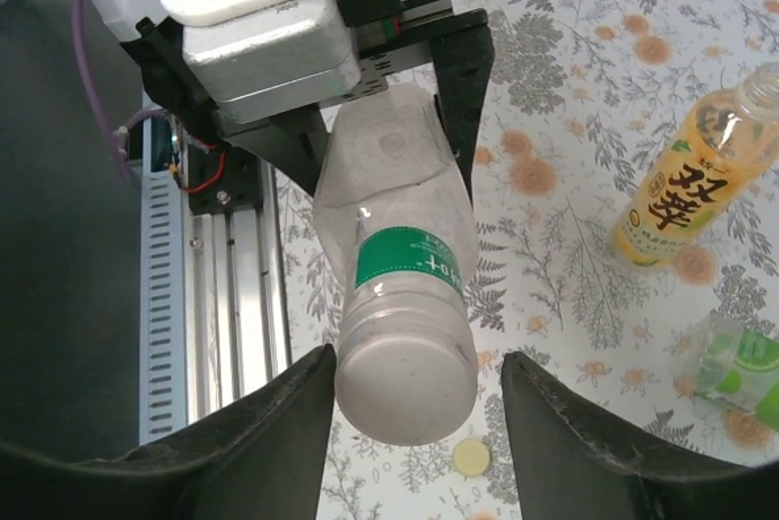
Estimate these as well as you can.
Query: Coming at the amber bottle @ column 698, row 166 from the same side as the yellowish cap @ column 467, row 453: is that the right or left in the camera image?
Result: left
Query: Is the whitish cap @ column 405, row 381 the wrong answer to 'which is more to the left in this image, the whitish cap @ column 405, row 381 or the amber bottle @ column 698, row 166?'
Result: no
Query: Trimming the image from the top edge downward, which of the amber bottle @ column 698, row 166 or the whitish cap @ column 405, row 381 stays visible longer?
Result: the whitish cap
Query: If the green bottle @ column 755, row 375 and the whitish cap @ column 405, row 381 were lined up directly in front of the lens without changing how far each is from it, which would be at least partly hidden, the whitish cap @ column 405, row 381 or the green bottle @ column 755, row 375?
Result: the green bottle
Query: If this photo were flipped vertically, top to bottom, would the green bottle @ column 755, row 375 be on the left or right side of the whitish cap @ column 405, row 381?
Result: right
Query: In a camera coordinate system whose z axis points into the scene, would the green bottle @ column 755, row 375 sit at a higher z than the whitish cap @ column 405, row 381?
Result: yes
